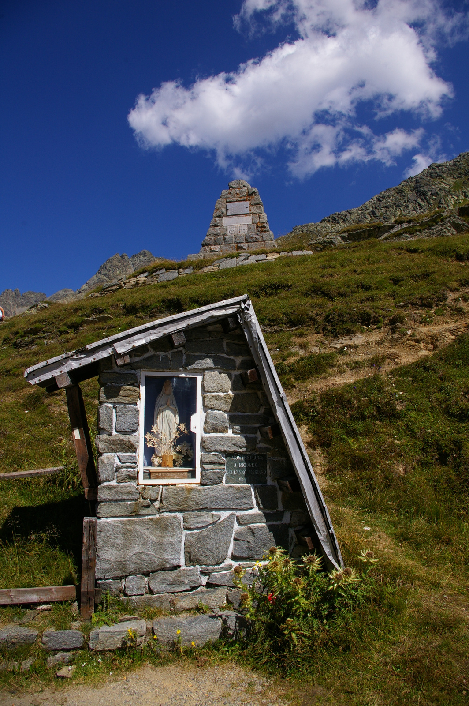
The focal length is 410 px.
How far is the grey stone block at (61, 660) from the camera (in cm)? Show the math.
Edges: (47, 660), (72, 655)
Physical size ≈ 26.1 cm
Size in the image = √((72 − 47)² + (660 − 655)²) = 25 px
Distance from the camera = focal length × physical size ÷ size in the image = 410 × 26.1 ÷ 25 = 428.0 cm
